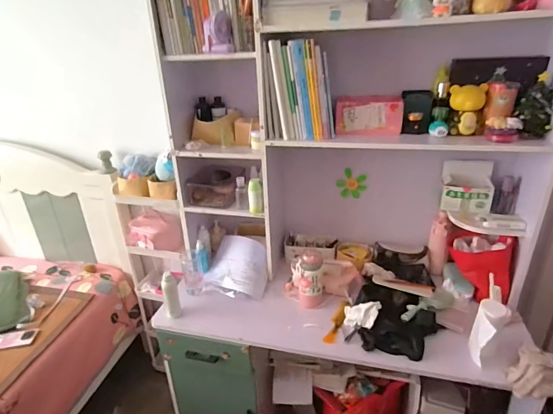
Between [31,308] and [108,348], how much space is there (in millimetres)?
354

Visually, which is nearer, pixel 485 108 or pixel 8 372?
pixel 485 108

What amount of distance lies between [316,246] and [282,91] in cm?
62.7

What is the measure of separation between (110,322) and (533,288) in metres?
1.703

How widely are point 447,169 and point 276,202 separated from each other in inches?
24.21

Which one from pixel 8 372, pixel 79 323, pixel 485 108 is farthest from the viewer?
pixel 79 323

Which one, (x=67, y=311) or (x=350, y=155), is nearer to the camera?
(x=350, y=155)

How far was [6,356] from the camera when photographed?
4.174 feet

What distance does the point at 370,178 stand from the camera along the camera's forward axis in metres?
1.297

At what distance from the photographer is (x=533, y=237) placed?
3.454 feet

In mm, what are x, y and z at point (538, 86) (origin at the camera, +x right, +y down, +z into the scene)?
(721, -334, 978)

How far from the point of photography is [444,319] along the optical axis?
3.624 feet

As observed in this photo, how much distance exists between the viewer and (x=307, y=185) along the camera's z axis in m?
1.355

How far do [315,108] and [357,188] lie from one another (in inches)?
15.40

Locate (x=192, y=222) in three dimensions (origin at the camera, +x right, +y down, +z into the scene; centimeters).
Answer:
(-31.9, 5.9, 133.1)

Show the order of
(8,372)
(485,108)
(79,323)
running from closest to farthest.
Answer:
(485,108), (8,372), (79,323)

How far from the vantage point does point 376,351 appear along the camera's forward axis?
3.407 ft

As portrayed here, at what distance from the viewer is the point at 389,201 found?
1.312 metres

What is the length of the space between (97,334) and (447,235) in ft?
4.791

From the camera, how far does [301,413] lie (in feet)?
4.961

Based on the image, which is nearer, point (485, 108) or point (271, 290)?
point (485, 108)

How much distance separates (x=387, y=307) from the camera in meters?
1.113

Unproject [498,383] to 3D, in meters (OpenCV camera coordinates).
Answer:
(0.566, 0.451, 0.920)
